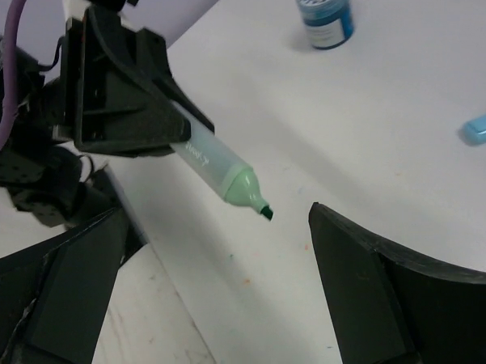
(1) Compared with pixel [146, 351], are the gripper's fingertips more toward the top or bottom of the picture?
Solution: top
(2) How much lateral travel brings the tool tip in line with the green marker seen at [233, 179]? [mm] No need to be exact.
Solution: 8 to the right
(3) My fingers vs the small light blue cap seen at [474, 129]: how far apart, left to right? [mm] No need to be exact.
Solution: 228 to the right
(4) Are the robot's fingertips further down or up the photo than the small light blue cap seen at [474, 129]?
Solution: down
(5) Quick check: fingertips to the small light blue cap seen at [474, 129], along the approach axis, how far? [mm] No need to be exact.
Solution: 131
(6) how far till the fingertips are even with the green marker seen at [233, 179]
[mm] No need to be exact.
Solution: 17
